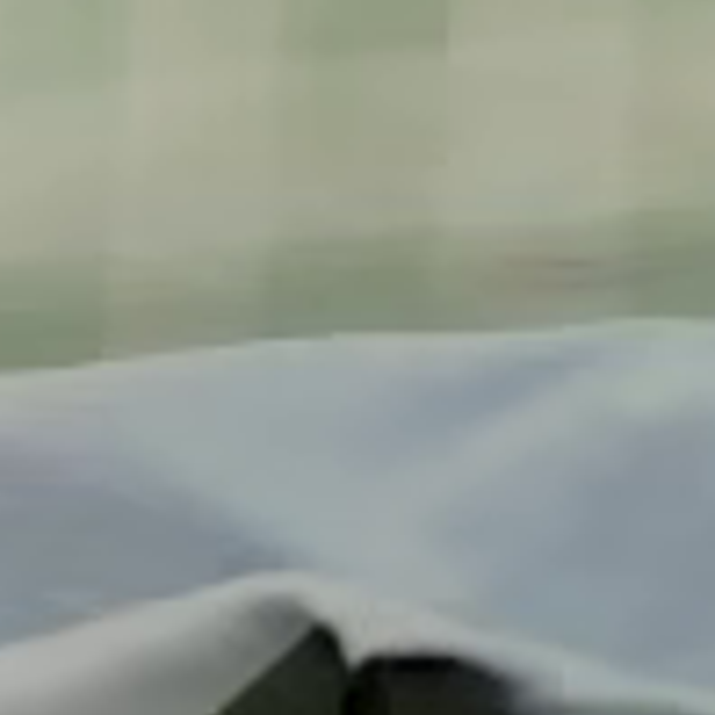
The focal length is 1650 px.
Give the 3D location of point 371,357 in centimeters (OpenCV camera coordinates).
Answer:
(0.3, 0.0, 31.7)

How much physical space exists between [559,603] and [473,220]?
7.8 cm

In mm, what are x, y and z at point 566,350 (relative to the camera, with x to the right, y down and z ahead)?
(38, -1, 303)

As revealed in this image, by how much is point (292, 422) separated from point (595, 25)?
0.320 ft

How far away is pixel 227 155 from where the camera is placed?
350 mm

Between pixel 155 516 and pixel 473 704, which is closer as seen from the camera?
pixel 473 704

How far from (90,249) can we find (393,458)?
9.3 cm

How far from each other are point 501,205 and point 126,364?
0.082m

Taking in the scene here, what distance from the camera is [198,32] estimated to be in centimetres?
36.0

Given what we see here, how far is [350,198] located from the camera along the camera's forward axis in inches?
13.22

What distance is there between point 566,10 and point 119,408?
0.119m

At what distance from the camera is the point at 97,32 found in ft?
1.215

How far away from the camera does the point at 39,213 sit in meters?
0.366

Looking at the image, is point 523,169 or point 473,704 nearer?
point 473,704

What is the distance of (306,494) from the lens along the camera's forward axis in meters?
0.312

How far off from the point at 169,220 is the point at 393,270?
0.179 ft

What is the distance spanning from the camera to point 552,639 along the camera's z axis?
29.1 centimetres

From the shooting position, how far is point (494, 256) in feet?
1.049

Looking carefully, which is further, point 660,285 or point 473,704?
point 660,285

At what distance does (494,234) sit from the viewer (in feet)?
1.053

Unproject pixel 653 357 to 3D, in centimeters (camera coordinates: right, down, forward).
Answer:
(5.3, 0.0, 29.5)
